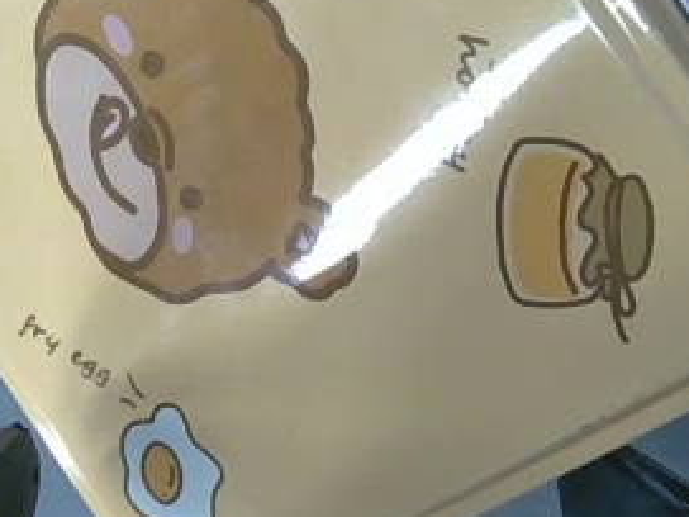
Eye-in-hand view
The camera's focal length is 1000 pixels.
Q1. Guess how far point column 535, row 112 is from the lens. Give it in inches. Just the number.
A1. 4.6

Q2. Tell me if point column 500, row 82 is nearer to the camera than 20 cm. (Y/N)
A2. Y

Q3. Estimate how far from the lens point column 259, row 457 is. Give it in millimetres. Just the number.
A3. 146

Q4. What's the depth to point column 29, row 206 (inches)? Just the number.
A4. 6.0

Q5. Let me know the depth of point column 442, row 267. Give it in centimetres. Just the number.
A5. 12.7

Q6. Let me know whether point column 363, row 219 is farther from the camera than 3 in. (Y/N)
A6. Y

